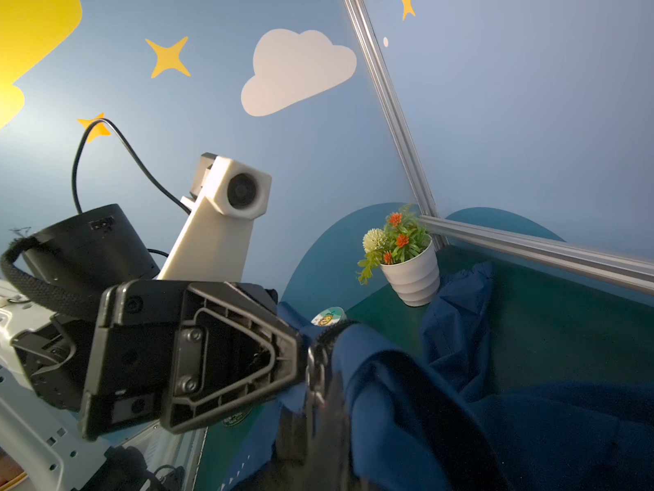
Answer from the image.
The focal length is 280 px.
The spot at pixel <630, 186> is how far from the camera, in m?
~0.323 m
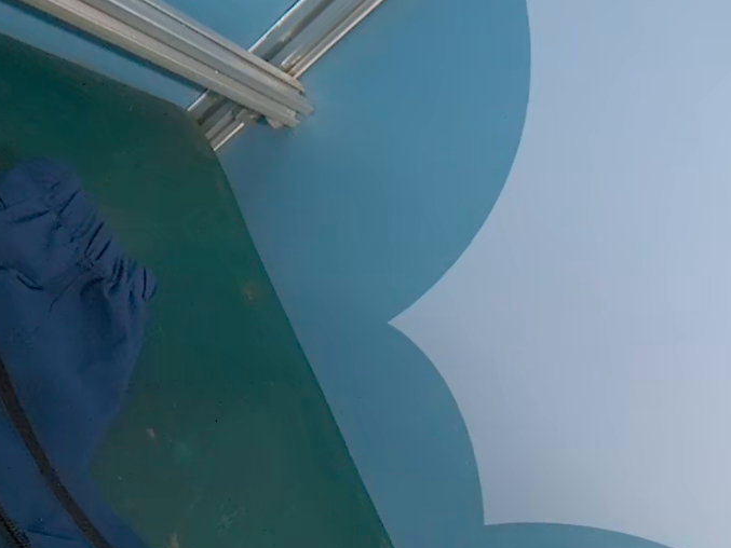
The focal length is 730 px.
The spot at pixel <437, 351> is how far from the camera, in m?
~0.692 m
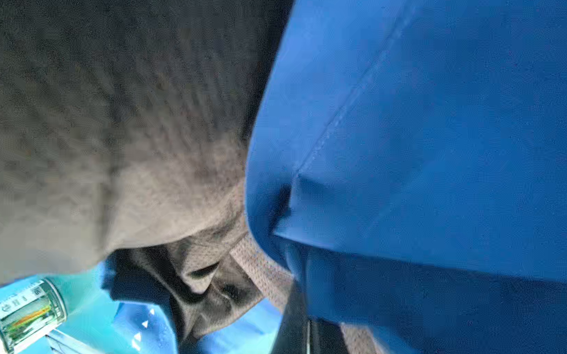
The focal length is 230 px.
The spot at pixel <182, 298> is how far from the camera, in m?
~0.171 m
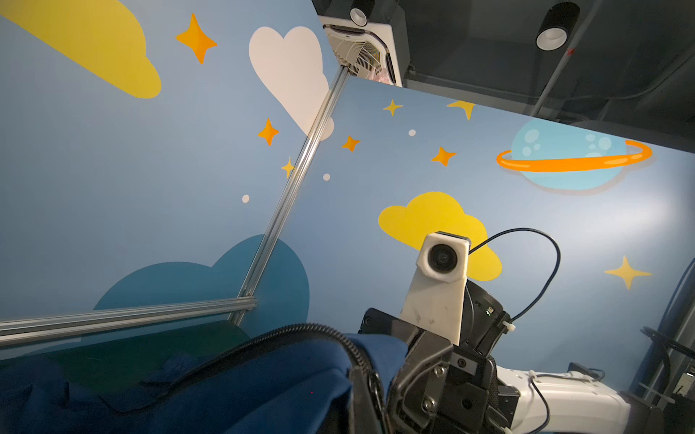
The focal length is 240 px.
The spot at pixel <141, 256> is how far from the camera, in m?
~0.542 m
